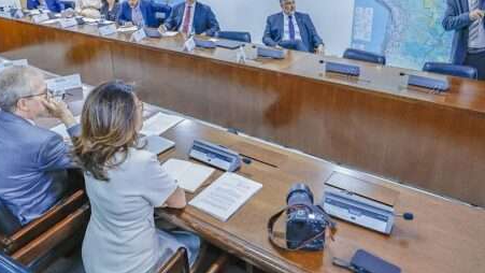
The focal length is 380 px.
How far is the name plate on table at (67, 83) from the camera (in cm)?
277.5
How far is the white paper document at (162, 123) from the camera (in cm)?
226.8
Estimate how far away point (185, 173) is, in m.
1.767
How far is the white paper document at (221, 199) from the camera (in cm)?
159.5
